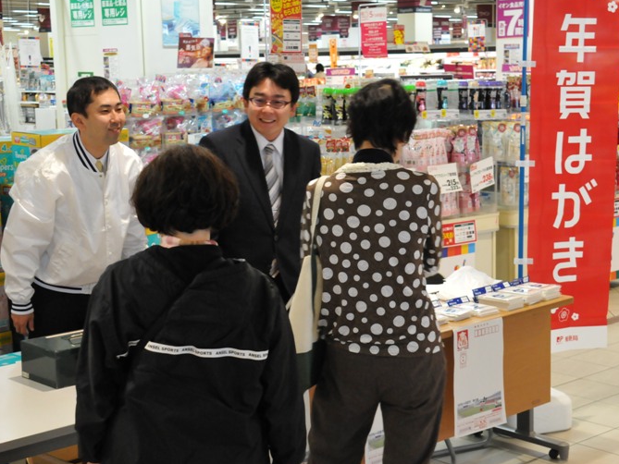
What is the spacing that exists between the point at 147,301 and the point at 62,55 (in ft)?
21.6

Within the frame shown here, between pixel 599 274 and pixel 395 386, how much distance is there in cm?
244

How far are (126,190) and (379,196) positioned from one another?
4.94 ft

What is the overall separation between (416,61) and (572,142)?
40.4 ft

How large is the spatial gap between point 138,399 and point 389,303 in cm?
95

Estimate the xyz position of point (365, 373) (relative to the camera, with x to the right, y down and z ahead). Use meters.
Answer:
(0.17, 0.43, 2.76)

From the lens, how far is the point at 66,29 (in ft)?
26.4

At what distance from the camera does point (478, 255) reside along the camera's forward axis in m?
6.69

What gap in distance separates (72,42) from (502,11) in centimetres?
603

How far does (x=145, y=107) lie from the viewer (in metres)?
5.97

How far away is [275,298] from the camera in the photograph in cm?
214

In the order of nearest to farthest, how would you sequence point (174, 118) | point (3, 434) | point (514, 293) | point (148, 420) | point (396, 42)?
point (148, 420)
point (3, 434)
point (514, 293)
point (174, 118)
point (396, 42)

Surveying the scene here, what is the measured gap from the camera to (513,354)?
415cm

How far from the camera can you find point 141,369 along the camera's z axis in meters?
2.02

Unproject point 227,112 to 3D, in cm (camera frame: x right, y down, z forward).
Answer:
(-58, -84, 633)

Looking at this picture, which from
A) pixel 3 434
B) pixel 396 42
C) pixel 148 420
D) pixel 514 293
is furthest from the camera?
pixel 396 42

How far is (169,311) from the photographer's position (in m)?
2.02

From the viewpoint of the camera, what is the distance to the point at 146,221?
2053 mm

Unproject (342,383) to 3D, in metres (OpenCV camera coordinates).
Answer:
(0.10, 0.47, 2.80)

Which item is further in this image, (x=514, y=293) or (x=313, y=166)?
(x=514, y=293)

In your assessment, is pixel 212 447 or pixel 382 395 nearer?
pixel 212 447

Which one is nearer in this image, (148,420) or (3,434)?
(148,420)

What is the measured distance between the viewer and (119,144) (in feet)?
12.9
